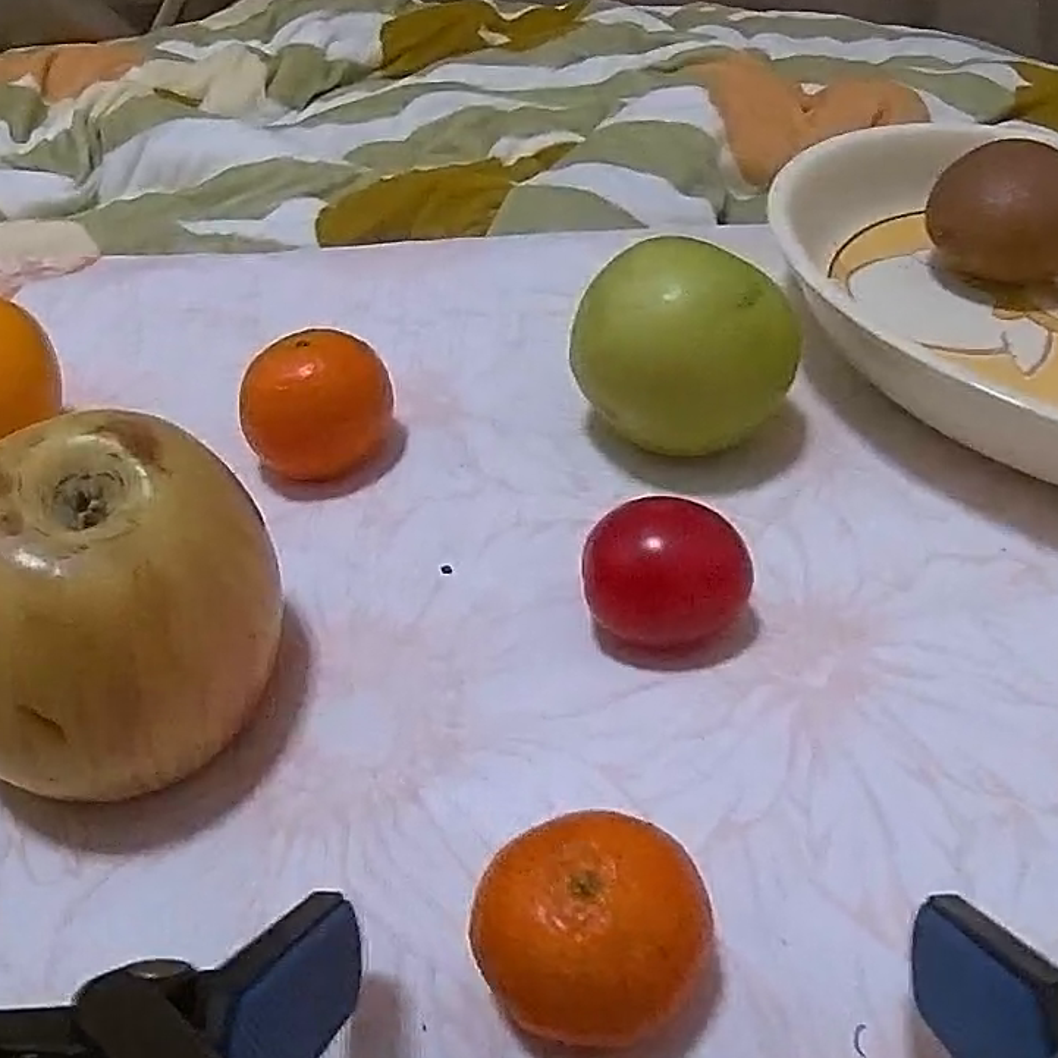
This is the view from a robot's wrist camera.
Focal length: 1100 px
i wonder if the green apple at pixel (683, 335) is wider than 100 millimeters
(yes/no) No
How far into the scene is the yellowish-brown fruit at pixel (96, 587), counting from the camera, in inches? 6.3 inches
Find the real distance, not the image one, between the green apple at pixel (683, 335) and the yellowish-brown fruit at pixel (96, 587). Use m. 0.136 meters
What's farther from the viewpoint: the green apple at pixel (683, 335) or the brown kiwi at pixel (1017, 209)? The brown kiwi
